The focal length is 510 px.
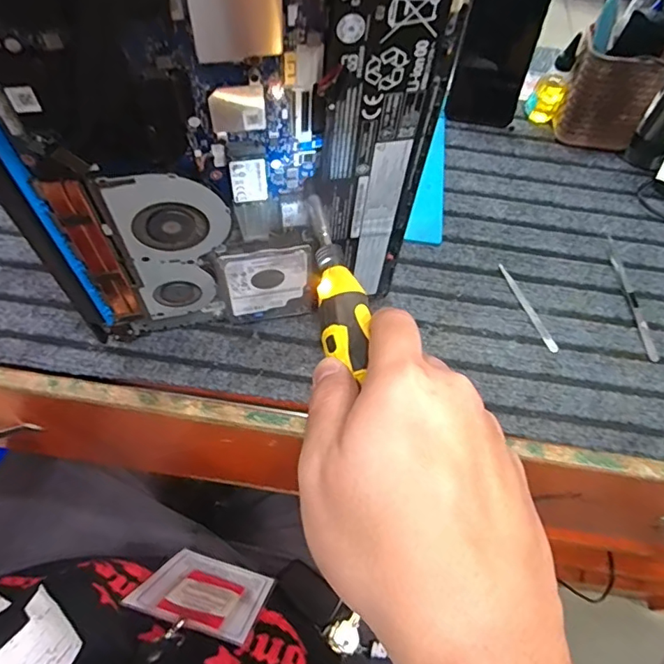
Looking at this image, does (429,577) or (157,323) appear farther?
(157,323)

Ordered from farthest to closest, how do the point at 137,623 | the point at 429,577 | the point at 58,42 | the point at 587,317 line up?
the point at 587,317 > the point at 137,623 > the point at 58,42 > the point at 429,577

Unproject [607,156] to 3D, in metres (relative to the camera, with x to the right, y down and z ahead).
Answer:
(0.325, -0.207, 0.599)

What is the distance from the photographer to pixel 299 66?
25.1 centimetres

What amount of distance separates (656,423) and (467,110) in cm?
40.1

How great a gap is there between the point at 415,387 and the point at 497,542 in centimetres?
6.1

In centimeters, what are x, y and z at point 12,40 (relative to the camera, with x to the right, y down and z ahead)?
(-13.3, -12.2, 21.3)

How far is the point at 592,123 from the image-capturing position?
0.570 meters

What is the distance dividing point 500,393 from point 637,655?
3.004ft

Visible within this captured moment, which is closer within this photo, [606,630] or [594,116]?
[594,116]

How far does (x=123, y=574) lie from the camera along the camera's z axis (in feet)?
1.332

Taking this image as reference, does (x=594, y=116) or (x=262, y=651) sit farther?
(x=594, y=116)

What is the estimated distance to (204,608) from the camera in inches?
15.68

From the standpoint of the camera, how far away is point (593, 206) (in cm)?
55.4

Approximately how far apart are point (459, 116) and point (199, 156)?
0.433 m

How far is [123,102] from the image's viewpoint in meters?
0.244

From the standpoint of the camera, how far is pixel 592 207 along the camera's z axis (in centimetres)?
55.3

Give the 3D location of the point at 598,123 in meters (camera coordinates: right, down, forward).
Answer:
(0.297, -0.233, 0.567)

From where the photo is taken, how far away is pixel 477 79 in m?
0.585

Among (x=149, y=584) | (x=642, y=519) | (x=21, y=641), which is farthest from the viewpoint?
(x=642, y=519)

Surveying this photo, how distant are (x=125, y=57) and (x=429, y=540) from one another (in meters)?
0.236

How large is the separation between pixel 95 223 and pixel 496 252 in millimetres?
371

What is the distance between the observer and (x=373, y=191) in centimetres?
33.2
